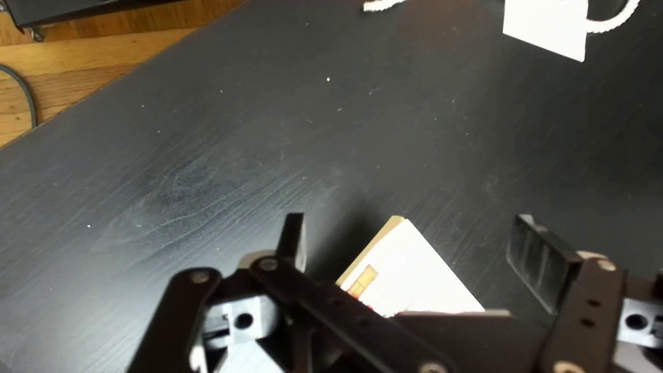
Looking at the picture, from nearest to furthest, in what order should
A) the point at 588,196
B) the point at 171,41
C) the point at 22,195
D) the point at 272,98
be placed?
the point at 22,195, the point at 272,98, the point at 588,196, the point at 171,41

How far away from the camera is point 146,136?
0.893 ft

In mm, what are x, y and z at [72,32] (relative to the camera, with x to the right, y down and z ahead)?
(-440, -262, 638)

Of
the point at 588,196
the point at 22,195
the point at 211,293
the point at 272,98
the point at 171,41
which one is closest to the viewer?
the point at 211,293

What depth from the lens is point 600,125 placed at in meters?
0.47

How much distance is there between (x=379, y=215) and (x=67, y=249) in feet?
0.78

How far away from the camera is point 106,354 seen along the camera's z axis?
261 millimetres

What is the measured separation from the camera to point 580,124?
0.46 metres

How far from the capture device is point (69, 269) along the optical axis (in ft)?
0.83

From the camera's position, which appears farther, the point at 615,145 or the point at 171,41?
the point at 171,41

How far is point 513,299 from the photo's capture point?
0.41m

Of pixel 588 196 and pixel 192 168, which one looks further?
pixel 588 196

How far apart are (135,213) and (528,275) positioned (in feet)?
0.81

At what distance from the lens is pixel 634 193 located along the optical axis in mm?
495

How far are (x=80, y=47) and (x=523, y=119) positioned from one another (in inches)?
27.35

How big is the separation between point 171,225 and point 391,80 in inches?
8.93

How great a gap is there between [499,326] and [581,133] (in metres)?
0.46

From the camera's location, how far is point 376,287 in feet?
0.98

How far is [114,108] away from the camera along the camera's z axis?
26.4 cm

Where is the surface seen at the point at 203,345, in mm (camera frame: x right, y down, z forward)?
(-31, 37, 90)

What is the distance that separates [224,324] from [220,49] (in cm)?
24.0

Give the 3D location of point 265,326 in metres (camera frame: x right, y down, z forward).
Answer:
(-0.021, 0.042, 0.116)

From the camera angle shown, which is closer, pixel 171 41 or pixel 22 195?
pixel 22 195
